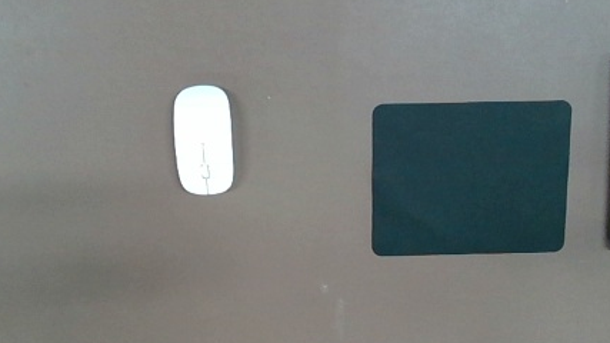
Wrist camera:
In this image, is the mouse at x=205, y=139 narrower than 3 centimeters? No
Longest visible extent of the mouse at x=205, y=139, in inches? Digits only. 4.4
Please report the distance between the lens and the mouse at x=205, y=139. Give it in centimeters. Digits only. 56.4
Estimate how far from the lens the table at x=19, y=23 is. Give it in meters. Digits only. 0.563
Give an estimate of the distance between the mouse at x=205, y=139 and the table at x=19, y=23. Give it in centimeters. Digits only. 22.4
